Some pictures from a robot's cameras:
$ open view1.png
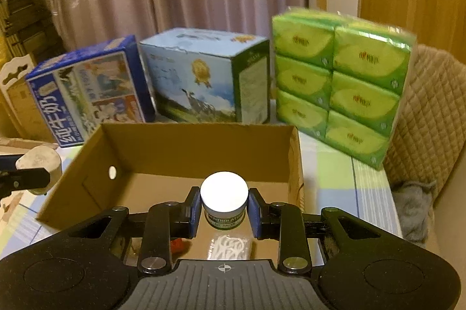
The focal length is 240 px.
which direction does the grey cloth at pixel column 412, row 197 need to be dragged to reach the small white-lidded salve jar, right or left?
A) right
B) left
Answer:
B) left
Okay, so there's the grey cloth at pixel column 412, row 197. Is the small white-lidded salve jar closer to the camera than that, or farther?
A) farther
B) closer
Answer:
B) closer
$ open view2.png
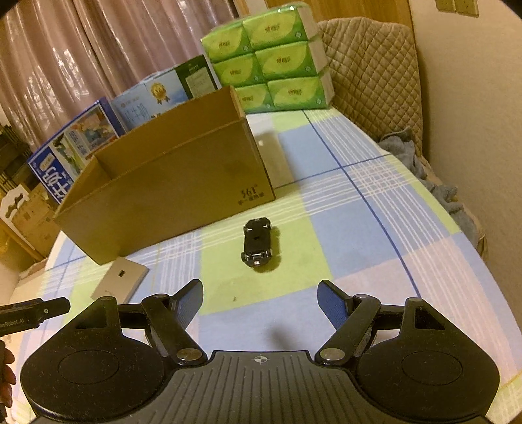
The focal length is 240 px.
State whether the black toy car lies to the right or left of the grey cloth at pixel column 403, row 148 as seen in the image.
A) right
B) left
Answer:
B) left
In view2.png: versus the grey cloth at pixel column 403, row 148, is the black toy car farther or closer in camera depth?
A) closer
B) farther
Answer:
A) closer
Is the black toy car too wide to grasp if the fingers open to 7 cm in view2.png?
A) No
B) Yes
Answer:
A) No
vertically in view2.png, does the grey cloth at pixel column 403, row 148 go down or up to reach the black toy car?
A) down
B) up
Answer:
A) down
